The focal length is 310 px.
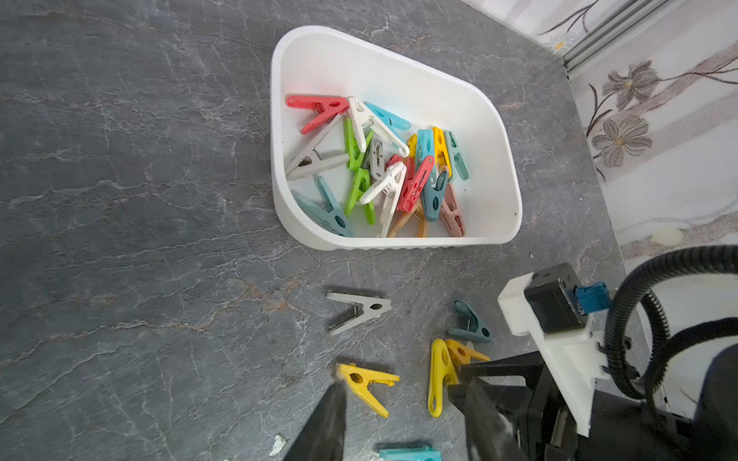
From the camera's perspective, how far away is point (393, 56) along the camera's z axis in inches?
10.44

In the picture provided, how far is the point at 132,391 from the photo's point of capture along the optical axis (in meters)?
0.191

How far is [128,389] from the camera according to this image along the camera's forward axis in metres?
0.191

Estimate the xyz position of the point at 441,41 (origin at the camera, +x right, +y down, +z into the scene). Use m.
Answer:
(0.103, -0.248, 0.415)

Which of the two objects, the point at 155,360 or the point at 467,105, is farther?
the point at 467,105

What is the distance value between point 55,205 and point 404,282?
24.1 centimetres

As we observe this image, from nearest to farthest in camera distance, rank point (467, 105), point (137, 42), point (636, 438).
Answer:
1. point (636, 438)
2. point (137, 42)
3. point (467, 105)

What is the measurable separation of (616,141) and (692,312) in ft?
1.118

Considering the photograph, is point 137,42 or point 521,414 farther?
point 137,42

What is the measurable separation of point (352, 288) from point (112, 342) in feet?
0.495

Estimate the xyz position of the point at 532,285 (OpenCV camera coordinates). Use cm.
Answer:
(10.3, 3.3, 18.5)

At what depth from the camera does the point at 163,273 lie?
21.1 centimetres

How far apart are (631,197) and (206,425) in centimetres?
76.4

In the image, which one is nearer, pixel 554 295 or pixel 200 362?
pixel 554 295

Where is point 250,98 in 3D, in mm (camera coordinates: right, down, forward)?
(-97, -103, 266)

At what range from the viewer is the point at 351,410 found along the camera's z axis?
242mm

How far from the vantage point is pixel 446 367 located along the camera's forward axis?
275 millimetres

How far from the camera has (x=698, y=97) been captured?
48.2 centimetres

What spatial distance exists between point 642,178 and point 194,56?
0.754m

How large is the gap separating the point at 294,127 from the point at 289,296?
0.134m

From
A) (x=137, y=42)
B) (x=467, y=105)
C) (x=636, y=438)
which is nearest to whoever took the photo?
(x=636, y=438)

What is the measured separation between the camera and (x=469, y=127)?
340 mm

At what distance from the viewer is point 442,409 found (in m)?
0.277
